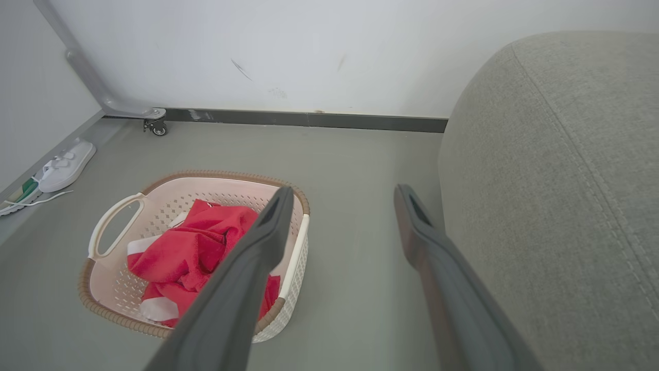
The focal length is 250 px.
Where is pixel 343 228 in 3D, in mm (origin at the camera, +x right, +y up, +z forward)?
(28, -90, 516)

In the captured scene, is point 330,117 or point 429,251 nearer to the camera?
point 429,251

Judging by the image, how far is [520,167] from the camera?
8.28 inches

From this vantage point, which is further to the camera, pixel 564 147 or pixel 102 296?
pixel 102 296

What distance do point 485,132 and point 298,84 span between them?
0.478m

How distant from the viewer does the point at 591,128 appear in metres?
0.173

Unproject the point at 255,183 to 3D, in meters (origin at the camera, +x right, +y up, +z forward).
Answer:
(-0.119, 0.000, 0.409)

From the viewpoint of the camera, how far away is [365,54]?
55.4cm

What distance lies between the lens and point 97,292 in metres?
0.309

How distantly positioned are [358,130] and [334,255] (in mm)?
374

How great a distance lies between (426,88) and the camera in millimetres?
593

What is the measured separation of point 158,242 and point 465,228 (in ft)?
1.284

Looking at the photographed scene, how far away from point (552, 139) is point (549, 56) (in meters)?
0.109

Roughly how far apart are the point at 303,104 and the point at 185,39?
1.027 feet

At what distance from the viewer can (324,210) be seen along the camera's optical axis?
547 mm

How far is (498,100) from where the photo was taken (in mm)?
270

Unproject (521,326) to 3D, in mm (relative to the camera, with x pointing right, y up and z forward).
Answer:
(134, -100, 172)

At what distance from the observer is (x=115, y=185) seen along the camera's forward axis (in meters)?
0.625

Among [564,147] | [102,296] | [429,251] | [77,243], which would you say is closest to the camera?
[429,251]

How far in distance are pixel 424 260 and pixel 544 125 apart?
0.682 ft

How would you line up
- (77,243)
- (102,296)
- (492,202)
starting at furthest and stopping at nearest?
1. (77,243)
2. (102,296)
3. (492,202)

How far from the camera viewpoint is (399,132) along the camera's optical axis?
69.6 centimetres
